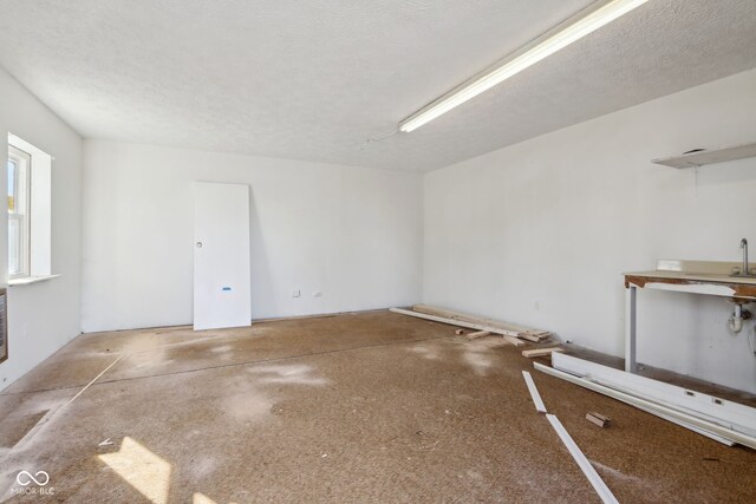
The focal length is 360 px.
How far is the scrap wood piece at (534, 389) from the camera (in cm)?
295.5
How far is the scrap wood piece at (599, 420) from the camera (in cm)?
245.7
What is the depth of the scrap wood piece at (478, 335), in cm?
484.4
